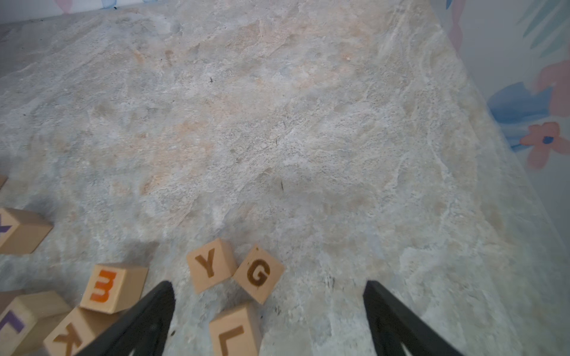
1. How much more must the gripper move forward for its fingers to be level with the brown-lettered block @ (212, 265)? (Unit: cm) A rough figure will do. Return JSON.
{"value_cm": 5}
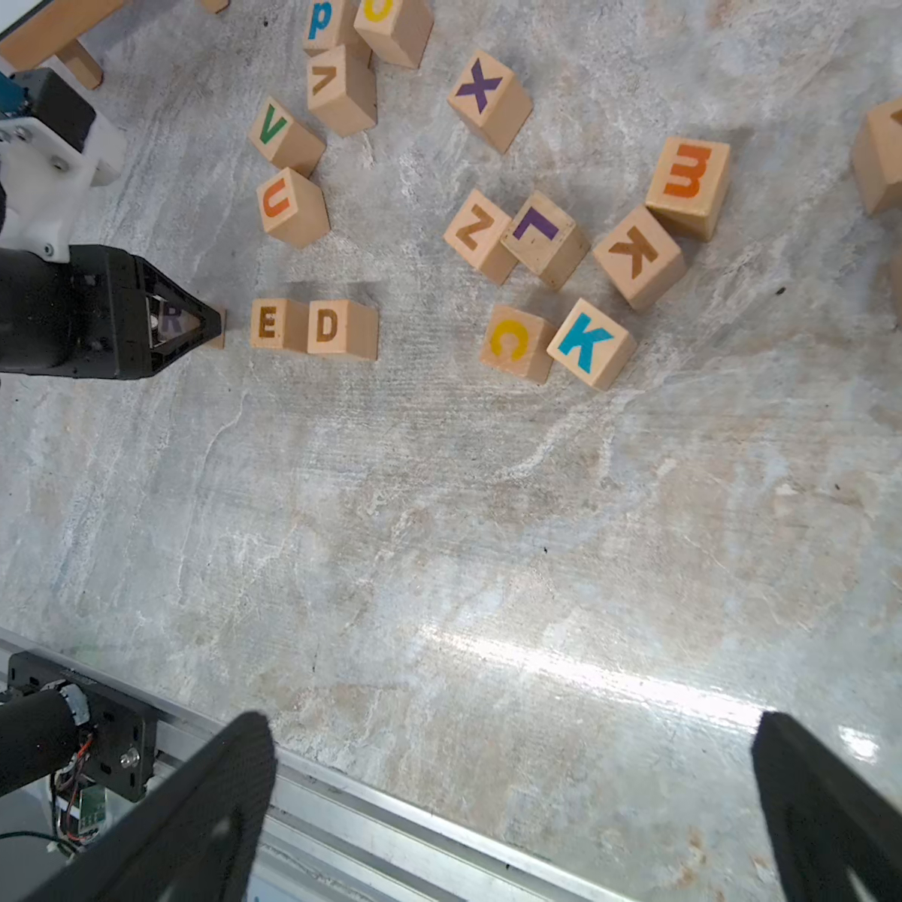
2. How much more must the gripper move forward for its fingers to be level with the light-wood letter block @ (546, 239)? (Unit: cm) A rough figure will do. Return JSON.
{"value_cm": 20}
